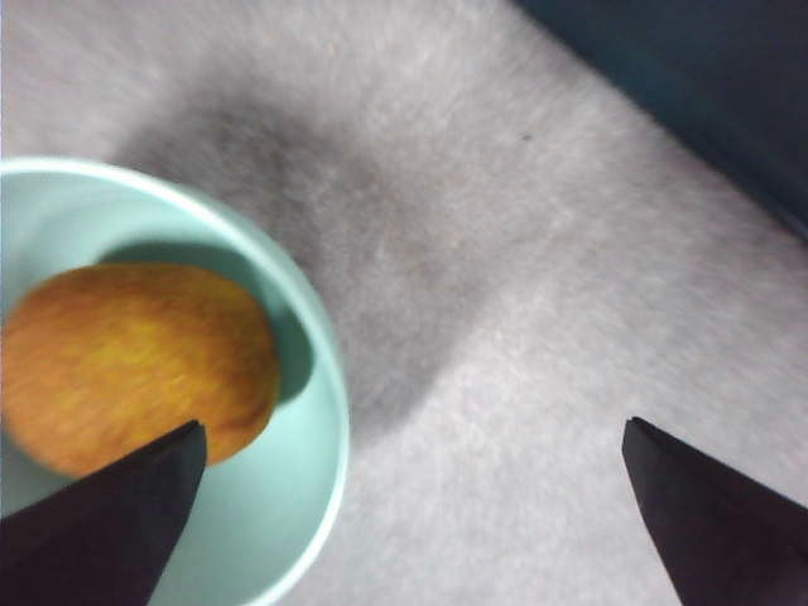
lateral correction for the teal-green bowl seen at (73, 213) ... left
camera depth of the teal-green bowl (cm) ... 15.3
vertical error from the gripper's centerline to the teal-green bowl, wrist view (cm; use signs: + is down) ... -3.9
